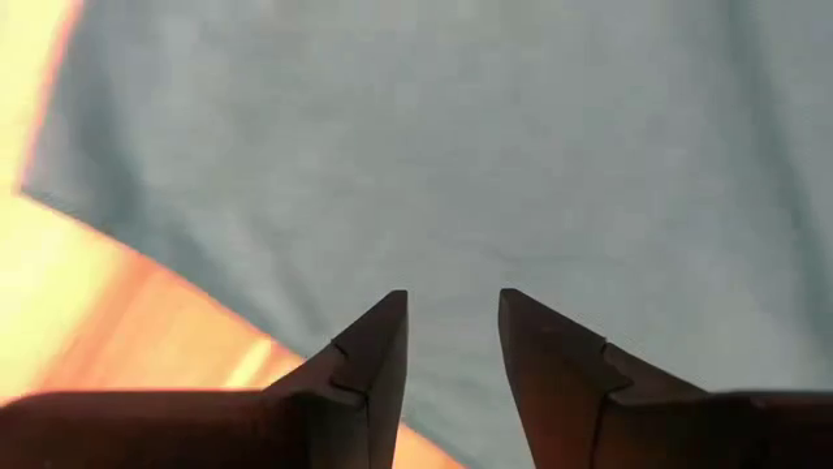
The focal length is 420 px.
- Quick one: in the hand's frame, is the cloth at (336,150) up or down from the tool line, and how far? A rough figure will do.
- up 33 mm
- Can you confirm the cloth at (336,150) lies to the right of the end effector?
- no
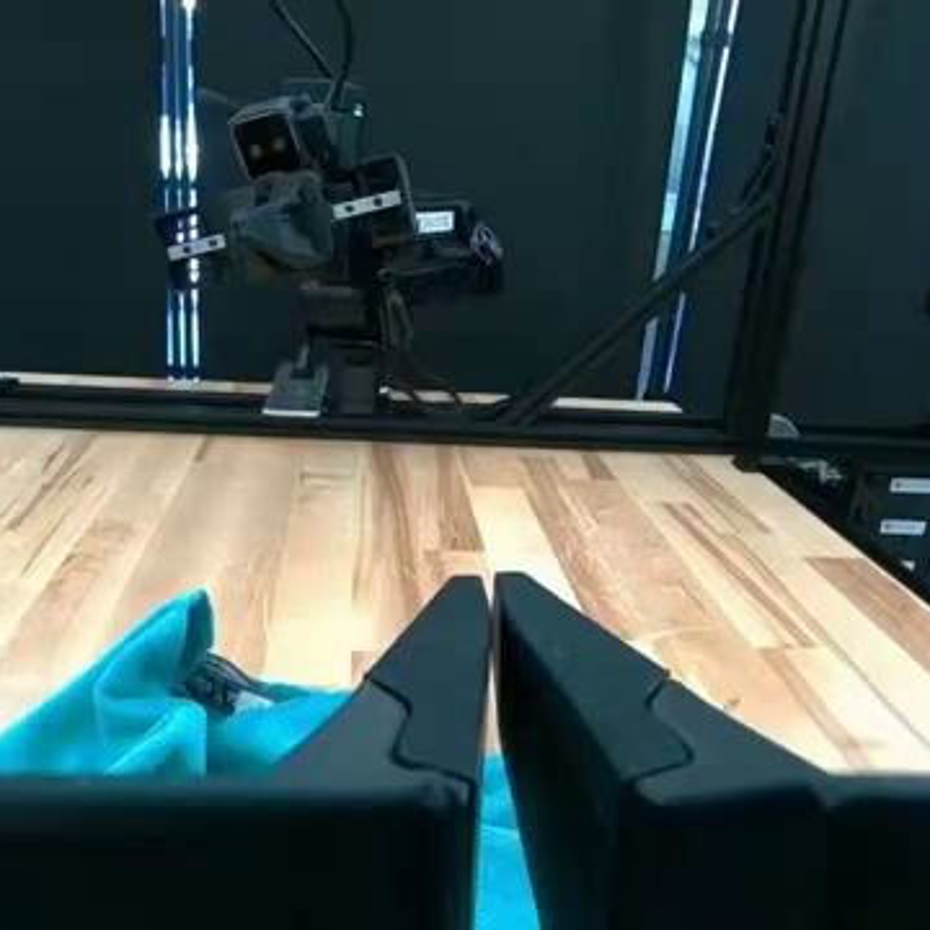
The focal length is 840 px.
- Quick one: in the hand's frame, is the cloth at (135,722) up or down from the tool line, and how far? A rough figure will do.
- down 149 mm
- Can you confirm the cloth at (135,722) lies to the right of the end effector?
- no
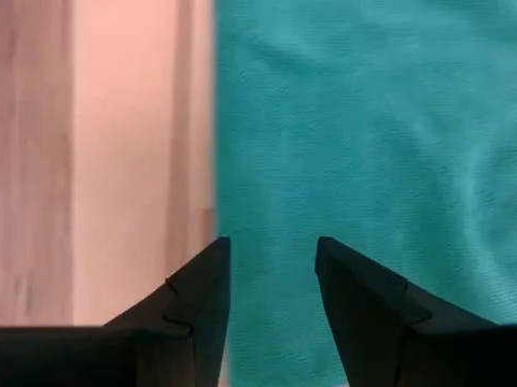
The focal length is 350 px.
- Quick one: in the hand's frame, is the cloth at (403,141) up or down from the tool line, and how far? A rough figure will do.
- up 30 mm
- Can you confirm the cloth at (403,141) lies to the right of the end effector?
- yes
